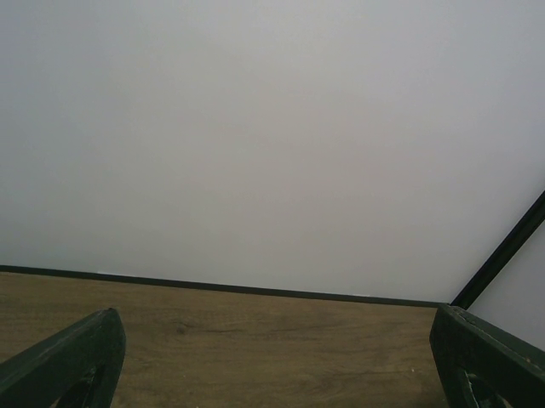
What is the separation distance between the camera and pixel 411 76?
528 millimetres

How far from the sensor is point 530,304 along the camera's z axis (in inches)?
30.71

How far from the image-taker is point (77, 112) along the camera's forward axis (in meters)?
0.432

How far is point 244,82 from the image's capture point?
467mm

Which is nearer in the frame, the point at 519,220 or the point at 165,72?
the point at 165,72

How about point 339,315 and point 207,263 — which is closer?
point 207,263

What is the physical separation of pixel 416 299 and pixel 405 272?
5.09 inches

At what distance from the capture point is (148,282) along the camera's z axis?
587mm

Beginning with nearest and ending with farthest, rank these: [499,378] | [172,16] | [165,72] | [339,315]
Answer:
[499,378] → [172,16] → [165,72] → [339,315]

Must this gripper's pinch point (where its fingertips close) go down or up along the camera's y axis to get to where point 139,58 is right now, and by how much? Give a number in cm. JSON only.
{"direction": "up", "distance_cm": 22.3}

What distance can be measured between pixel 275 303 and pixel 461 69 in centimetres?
52.5

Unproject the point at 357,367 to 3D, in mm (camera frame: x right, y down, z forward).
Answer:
(141, 280, 576)

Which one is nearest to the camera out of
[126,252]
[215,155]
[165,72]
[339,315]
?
[165,72]

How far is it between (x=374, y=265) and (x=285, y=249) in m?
0.231

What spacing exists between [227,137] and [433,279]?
650 millimetres

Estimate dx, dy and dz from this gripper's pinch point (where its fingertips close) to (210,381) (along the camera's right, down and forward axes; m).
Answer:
(-0.091, 0.207, 0.364)

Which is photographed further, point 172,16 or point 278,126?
point 278,126

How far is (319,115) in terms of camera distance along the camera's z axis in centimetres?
52.3

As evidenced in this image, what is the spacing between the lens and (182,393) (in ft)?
1.410

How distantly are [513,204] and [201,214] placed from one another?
2.328ft

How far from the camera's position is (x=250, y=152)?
526mm

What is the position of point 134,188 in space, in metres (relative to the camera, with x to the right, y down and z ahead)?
(-0.216, -0.029, 0.508)

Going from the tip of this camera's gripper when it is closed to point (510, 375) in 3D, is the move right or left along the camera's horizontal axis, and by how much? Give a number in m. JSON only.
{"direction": "right", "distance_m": 0.045}

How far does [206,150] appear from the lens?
1.659ft

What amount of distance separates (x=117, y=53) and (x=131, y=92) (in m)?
0.048

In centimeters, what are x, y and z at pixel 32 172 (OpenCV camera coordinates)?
(-33.7, -4.8, 45.7)

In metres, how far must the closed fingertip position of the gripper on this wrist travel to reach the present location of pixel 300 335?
0.537
